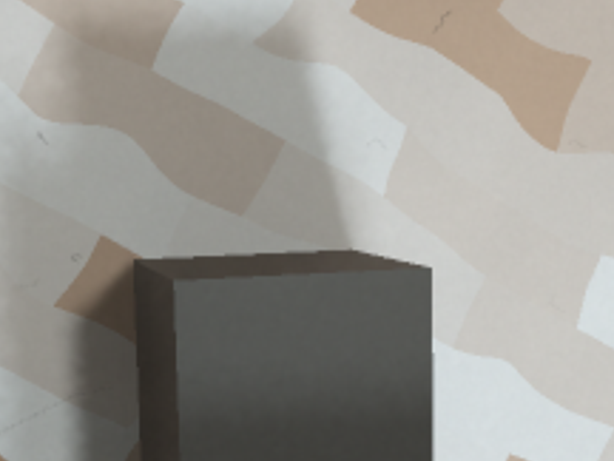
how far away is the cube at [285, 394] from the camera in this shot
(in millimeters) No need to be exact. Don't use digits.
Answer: one hundred eighty-two millimetres
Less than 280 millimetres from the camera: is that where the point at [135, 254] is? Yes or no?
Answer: yes
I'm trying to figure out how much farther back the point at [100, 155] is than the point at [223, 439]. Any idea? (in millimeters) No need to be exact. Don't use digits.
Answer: thirty millimetres
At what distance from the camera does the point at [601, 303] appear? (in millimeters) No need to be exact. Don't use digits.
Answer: two hundred thirty-five millimetres
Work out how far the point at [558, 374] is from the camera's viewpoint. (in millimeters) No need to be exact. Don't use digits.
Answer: two hundred thirty-four millimetres
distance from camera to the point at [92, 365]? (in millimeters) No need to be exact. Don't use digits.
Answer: two hundred eleven millimetres
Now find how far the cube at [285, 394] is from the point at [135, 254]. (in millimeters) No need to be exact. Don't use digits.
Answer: forty-three millimetres
